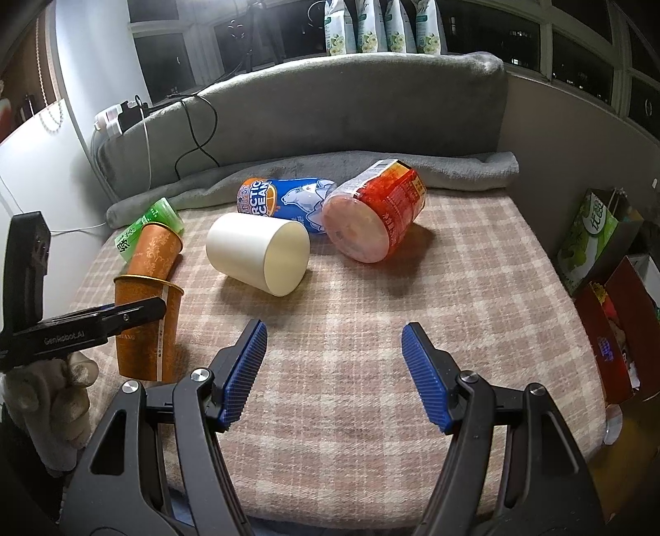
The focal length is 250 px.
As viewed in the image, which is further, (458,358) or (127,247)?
(127,247)

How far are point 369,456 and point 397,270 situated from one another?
0.592ft

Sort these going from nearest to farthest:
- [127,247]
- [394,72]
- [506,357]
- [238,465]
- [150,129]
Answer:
[238,465] → [506,357] → [394,72] → [127,247] → [150,129]

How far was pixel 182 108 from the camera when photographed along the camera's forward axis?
1.049 ft

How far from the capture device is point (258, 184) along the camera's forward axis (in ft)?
0.996

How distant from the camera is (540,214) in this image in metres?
0.403

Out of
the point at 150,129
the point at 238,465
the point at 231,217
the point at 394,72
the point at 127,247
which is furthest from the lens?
the point at 150,129

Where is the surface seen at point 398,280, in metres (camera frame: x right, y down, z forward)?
(0.066, 0.020, 0.250)

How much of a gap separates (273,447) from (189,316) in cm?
17.5

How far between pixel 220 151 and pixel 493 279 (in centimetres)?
44.8

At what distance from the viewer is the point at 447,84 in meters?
0.273

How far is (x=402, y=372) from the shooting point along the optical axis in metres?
0.183

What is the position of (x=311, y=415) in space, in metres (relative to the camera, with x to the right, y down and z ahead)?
(-0.016, 0.119, 0.170)

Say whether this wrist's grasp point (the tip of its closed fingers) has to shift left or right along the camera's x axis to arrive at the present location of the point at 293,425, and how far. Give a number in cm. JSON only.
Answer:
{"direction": "left", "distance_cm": 3.1}

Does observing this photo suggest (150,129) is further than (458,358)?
Yes

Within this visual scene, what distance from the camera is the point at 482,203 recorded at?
0.310 metres

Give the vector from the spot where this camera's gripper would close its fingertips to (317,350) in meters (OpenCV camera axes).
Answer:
(-0.014, 0.041, 0.080)

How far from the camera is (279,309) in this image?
0.814ft

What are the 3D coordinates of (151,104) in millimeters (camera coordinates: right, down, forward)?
(-600, -518, 560)

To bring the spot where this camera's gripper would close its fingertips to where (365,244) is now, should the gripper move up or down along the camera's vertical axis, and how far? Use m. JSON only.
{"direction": "up", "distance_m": 0.052}

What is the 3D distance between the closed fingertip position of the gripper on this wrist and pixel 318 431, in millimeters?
98

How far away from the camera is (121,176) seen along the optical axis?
0.414m

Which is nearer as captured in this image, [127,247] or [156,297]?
[156,297]

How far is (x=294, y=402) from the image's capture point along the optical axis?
0.588ft

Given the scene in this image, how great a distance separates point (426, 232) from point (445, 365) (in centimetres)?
23.4

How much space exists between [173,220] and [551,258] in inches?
33.65

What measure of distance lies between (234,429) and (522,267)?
328 mm
